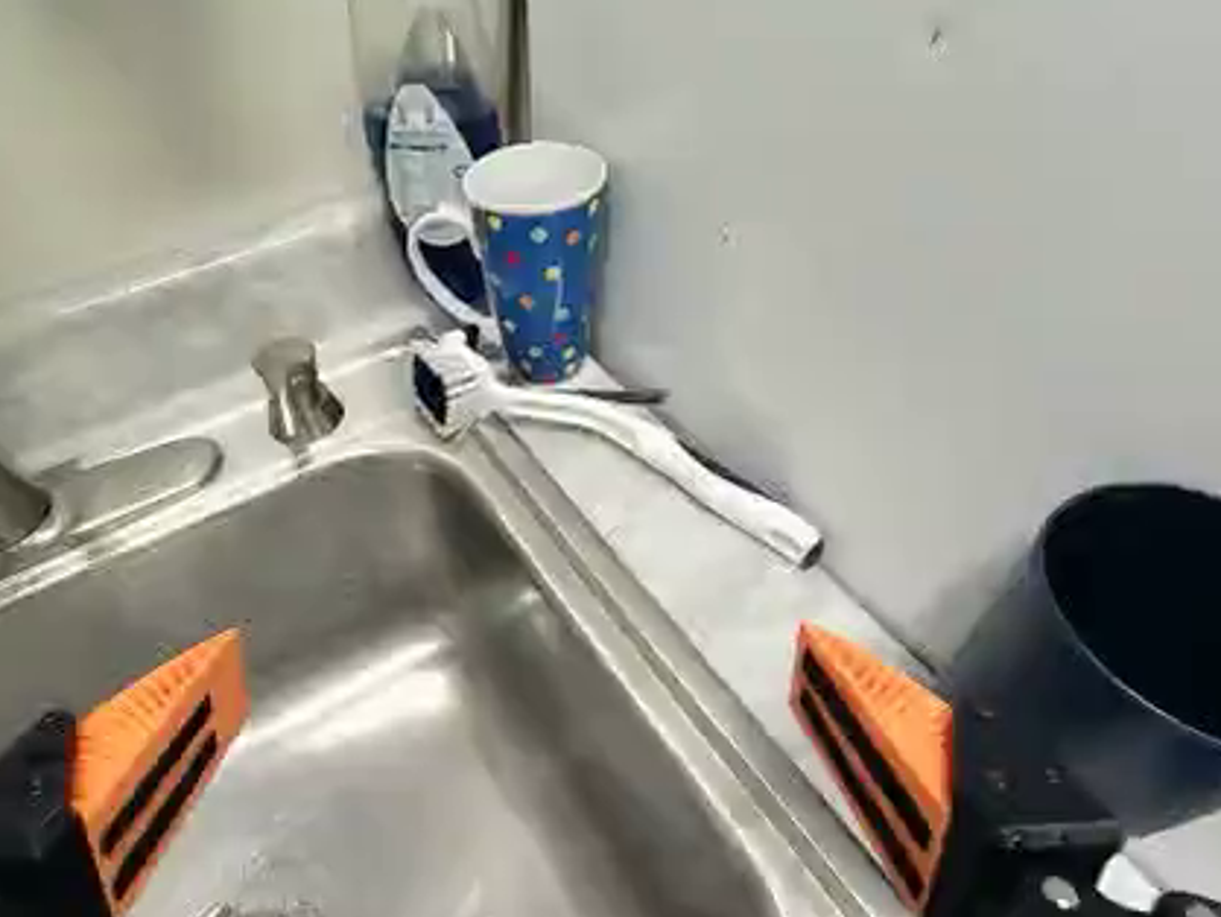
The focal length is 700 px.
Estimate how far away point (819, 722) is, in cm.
16.6
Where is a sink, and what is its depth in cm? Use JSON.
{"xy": [544, 749], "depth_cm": 51.7}
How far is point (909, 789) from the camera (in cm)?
12.6
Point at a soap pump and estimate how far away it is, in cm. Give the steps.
Pixel: (296, 392)
Opposite edges: (270, 342), (318, 443)
Span in pixels = sqrt((318 - 270)**2 + (443 - 342)**2) = 112 px
True span ~ 7.5 cm
Distance from the camera = focal length * true span / span in pixels = 700 * 7.5 / 112 = 46.9 cm
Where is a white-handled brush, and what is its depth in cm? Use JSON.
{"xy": [647, 451], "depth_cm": 44.1}
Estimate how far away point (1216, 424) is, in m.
0.207
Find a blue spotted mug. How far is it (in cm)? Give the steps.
Pixel: (544, 281)
Opposite edges: (407, 244), (598, 268)
Span in pixels = sqrt((598 - 407)**2 + (268 - 244)**2) = 193 px
True span ~ 12.6 cm
Distance from the camera = focal length * true span / span in pixels = 700 * 12.6 / 193 = 45.7 cm
